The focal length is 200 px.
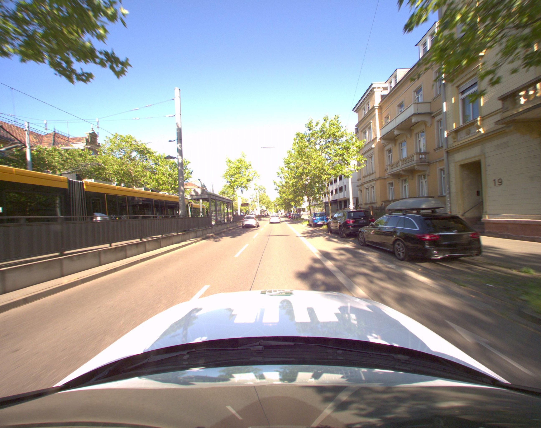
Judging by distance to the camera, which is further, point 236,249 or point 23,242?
point 236,249

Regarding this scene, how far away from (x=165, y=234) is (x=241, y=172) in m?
25.4

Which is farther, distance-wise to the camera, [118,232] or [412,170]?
[412,170]

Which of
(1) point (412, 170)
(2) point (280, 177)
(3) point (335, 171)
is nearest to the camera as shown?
(3) point (335, 171)

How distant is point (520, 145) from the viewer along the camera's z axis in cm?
793

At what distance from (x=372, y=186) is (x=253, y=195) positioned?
1914 inches

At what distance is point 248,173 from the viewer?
32.5 metres

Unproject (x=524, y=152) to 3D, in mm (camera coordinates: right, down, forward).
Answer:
(9617, -2280, 7768)

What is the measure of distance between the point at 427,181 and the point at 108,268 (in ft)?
74.5

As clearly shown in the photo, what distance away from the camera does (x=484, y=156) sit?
9279 millimetres

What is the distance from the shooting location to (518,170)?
26.3 feet

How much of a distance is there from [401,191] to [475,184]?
11818 mm

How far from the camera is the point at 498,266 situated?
5.11m

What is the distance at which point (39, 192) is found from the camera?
25.4 ft

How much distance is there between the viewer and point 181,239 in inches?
425

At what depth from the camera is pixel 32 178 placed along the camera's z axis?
751 cm

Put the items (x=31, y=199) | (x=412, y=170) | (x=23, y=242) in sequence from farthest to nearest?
(x=412, y=170) → (x=31, y=199) → (x=23, y=242)

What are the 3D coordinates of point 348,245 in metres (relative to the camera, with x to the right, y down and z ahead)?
(3.39, 1.47, 9.25)

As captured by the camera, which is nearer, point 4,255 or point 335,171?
point 4,255

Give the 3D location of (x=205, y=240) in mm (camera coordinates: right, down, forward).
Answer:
(-4148, 1635, 12258)

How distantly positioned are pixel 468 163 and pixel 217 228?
1688 centimetres

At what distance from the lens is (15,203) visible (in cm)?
850

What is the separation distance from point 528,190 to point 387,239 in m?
6.10
